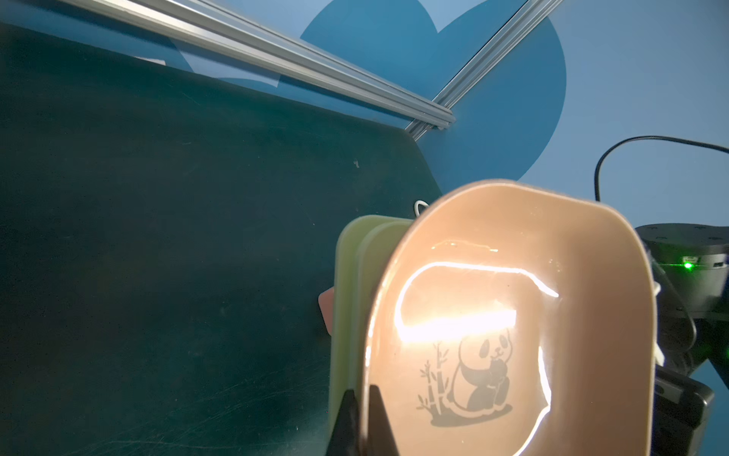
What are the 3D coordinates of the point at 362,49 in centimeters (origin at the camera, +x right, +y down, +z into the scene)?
(0.3, -28.6, 39.8)

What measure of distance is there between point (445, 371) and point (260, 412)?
0.526ft

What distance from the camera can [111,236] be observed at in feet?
0.621

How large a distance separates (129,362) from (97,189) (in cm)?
12.4

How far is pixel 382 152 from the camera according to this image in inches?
19.78

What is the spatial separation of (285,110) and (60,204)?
26.1 cm

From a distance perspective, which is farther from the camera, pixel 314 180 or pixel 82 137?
pixel 314 180

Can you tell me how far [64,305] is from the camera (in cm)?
16.2

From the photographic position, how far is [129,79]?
242 millimetres

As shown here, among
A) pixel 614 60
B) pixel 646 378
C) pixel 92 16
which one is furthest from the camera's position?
pixel 614 60

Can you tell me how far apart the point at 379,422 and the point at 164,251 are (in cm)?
21.6

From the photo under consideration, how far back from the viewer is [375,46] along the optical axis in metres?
0.405

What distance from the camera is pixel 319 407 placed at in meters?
0.238

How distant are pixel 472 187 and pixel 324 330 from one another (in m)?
0.219

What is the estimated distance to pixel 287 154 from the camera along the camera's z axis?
0.334m

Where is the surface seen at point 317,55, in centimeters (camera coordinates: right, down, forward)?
(-5.9, -24.3, 34.7)

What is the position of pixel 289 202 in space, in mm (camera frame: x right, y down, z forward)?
(-85, -48, 306)

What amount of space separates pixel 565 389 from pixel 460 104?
60.2 centimetres

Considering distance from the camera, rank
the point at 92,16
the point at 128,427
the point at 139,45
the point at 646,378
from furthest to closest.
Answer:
the point at 139,45
the point at 92,16
the point at 128,427
the point at 646,378

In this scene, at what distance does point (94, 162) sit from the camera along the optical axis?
7.87 inches

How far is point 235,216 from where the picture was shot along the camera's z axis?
25.7 centimetres

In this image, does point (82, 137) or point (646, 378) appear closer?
point (646, 378)
